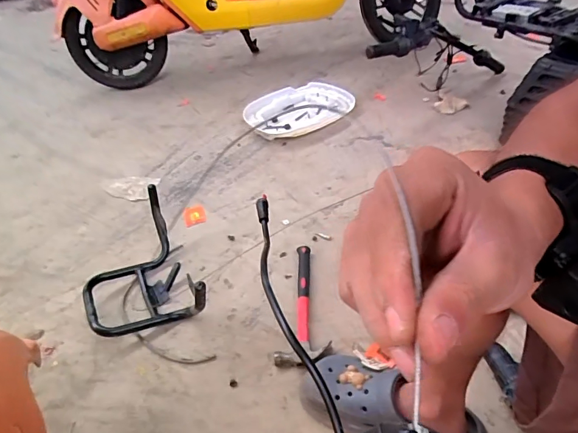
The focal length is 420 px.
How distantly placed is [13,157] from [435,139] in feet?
4.29

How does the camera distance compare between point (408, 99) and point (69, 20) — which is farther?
point (69, 20)

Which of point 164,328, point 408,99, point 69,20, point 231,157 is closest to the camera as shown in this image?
point 164,328

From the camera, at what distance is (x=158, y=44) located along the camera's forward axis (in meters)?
1.60

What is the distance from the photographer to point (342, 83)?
1.54 meters

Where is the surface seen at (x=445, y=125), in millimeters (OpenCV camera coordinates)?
(458, -267, 1236)

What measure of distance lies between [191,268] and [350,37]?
1424mm

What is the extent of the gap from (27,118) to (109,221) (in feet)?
2.58

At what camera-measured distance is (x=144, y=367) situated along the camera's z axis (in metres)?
0.76

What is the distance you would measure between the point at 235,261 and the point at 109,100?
3.424ft

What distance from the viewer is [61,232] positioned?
1060 mm

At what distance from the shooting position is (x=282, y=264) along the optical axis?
0.90 meters

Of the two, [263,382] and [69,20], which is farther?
[69,20]

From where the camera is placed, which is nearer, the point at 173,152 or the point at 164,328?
the point at 164,328

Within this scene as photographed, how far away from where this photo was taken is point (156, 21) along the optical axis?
150.4 centimetres

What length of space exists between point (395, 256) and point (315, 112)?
4.140 feet

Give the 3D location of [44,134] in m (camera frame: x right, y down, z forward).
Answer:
(-0.840, -0.281, 1.449)

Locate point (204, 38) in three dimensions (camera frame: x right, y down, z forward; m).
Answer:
(-0.391, -0.823, 1.942)

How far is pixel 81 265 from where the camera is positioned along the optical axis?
982mm

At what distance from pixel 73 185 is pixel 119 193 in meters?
0.17

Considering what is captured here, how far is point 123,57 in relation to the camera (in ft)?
5.25

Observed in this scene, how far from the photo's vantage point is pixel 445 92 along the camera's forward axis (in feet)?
4.58

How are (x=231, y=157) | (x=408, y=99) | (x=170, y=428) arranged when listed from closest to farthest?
(x=170, y=428) < (x=231, y=157) < (x=408, y=99)
